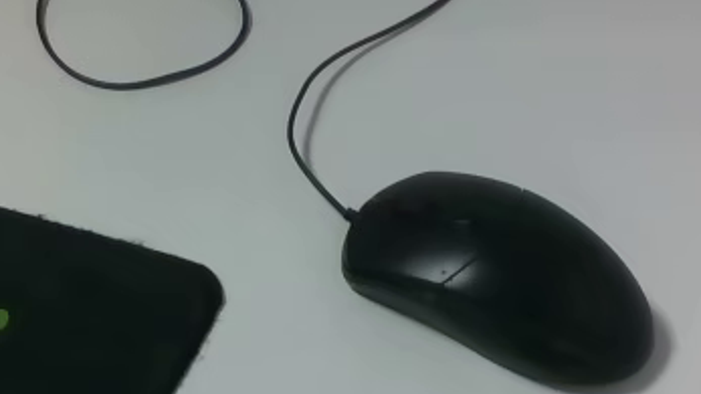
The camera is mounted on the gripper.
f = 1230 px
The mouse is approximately 5.9 cm in width.
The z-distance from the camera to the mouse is 42.1 cm.
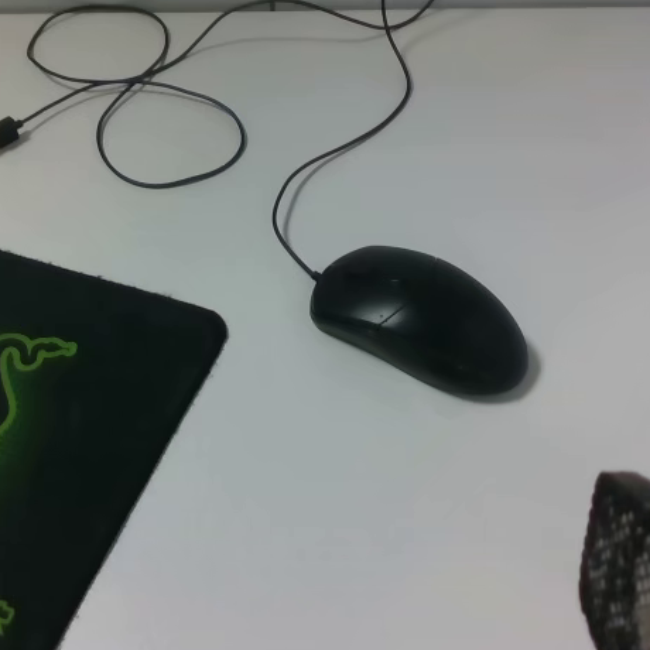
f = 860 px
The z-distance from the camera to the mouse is 42.1 cm.
